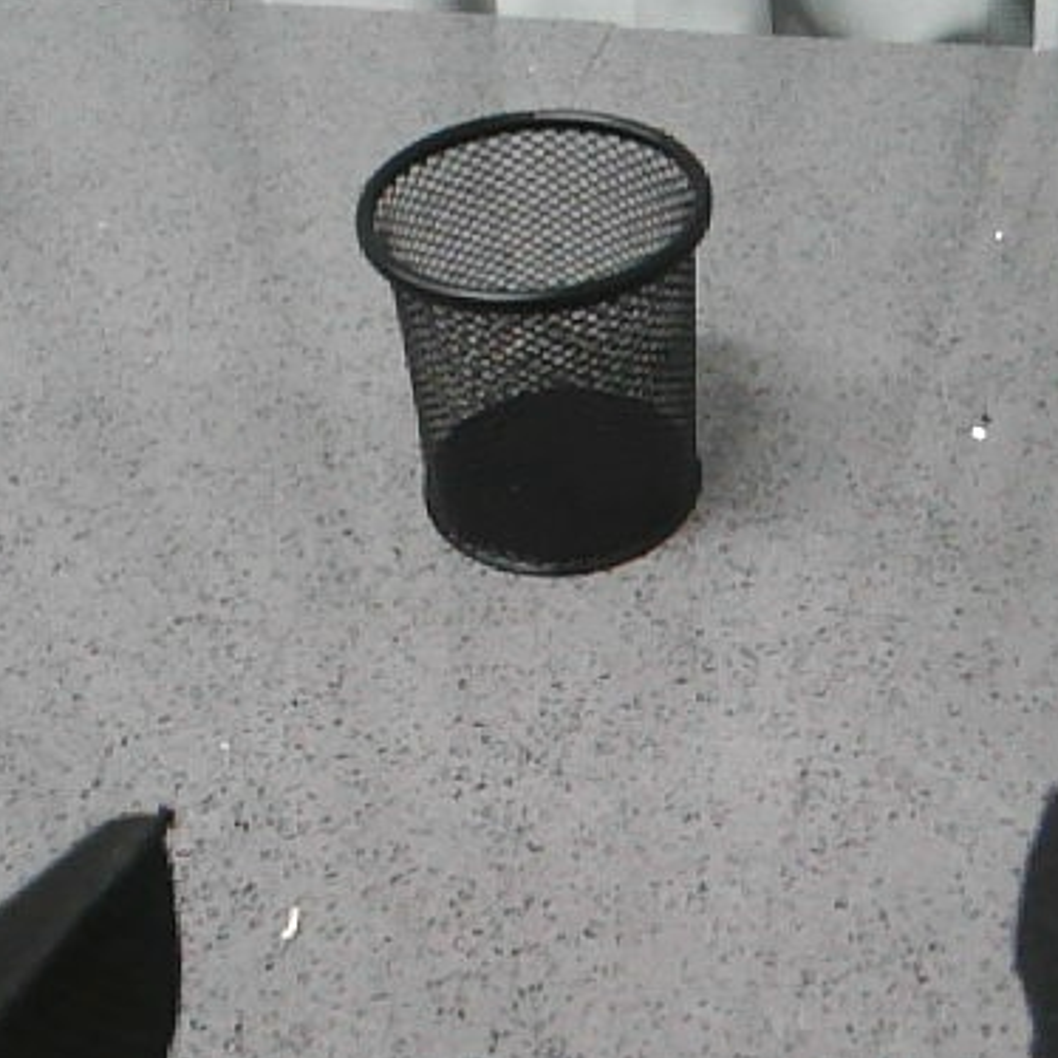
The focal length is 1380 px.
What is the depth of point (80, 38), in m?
0.66
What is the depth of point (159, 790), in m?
0.34
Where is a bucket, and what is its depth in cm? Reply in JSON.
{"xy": [541, 343], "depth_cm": 32.8}
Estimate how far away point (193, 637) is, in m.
0.38
